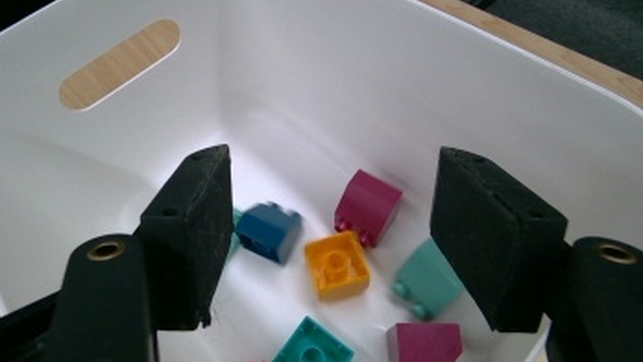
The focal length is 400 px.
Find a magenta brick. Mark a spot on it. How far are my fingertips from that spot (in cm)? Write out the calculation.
Where the fingertips would meet: pixel (331, 195), depth ≈ 11.2 cm
Magenta brick: pixel (368, 204), depth ≈ 24.5 cm
Forward = object depth − fingertip depth = 24.5 − 11.2 = 13.3 cm
Right of the fingertips ≈ 3.3 cm
Down from the fingertips ≈ 1.5 cm
Distance = √(forward² + right² + down²) = √(13.3² + 3.3² + 1.5²) = 13.8 cm
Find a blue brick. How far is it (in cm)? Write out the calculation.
Location: (272, 231)
Edge pixels: (240, 215), (294, 242)
Size in the image = √((294 − 240)² + (242 − 215)²) = 60 px
Real size ≈ 3.9 cm
Depth = focal length × real size ÷ size in the image = 400 × 3.9 ÷ 60 = 26.0 cm
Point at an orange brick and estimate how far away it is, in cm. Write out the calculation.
Location: (337, 265)
Edge pixels: (328, 237), (347, 295)
Size in the image = √((347 − 328)² + (295 − 237)²) = 61 px
Real size ≈ 3.6 cm
Depth = focal length × real size ÷ size in the image = 400 × 3.6 ÷ 61 = 23.6 cm
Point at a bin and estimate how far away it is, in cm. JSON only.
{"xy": [462, 80], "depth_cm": 17.4}
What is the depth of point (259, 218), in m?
0.254
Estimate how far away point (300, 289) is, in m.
0.252
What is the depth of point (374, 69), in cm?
21.4
